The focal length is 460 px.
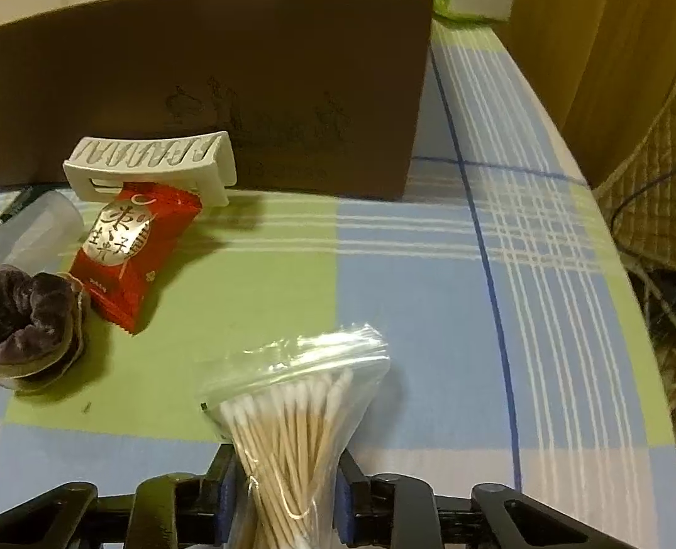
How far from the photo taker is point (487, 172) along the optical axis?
27.5cm

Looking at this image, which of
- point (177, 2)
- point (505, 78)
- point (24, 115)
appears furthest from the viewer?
point (505, 78)

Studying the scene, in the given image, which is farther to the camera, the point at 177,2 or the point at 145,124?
the point at 145,124

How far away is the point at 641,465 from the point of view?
0.17 metres

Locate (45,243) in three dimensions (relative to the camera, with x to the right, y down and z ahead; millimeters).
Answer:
(-142, -20, 200)

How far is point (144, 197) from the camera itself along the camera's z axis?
0.21m

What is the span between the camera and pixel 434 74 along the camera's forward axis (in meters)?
0.35

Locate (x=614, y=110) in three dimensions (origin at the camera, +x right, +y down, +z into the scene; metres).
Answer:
(0.511, -0.318, 0.722)

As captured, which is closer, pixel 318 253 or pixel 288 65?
pixel 288 65

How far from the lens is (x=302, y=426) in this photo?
0.13 meters

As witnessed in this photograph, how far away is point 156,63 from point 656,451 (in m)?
0.29

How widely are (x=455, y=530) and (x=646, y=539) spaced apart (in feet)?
0.46

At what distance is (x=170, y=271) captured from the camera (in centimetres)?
22.0

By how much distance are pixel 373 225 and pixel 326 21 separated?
107 millimetres

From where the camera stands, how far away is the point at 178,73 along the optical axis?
195mm

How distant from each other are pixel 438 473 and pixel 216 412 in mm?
88

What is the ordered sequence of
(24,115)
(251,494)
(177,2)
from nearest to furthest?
(251,494) → (177,2) → (24,115)

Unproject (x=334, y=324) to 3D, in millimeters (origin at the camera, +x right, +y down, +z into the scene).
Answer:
(-1, 22, 205)

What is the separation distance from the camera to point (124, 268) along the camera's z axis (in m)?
0.19

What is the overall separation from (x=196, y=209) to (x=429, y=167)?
0.14 metres

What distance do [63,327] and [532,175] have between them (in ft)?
0.90

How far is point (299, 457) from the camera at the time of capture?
124mm

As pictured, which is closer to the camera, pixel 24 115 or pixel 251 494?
pixel 251 494
